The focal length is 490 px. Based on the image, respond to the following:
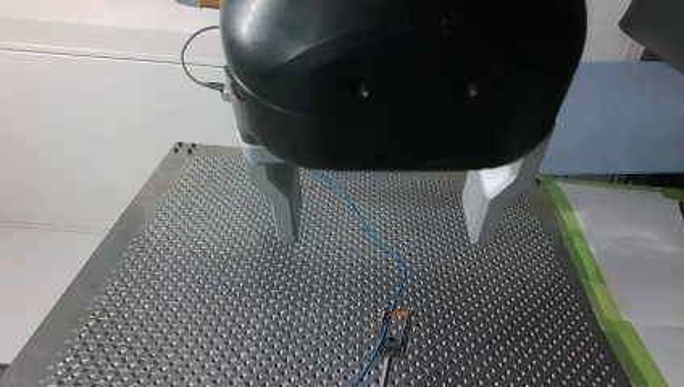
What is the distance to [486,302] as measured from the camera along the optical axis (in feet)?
2.477

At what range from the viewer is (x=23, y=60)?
4.881 ft

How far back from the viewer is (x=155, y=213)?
2.896 feet

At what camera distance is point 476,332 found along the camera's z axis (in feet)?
2.300

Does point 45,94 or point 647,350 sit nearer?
point 647,350

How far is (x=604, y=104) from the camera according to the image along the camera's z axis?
1258 millimetres

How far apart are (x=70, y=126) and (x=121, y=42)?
34.4 cm

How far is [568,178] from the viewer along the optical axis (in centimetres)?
111.9

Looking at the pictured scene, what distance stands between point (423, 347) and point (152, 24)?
1.336m

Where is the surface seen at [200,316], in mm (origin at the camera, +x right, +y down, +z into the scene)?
(-205, 151, 687)

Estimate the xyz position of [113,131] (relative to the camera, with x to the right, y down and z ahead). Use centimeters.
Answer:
(-76.7, -25.4, 161.5)

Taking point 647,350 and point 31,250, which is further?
point 31,250

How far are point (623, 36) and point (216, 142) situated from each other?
1.344 m

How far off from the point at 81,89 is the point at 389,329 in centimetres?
143.6

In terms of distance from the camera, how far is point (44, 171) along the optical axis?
1715 mm

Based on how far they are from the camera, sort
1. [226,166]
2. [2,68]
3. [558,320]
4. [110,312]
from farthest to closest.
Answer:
[2,68] → [226,166] → [558,320] → [110,312]

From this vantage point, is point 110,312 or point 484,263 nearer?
point 110,312

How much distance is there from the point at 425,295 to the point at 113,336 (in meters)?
0.442

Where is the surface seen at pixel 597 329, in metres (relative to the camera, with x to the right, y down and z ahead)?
(0.368, 0.178, 0.725)

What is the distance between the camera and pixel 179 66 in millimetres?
1483

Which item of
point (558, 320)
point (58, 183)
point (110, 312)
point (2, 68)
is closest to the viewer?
point (110, 312)

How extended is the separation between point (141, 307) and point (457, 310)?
1.502 ft

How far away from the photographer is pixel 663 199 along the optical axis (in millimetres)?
1072
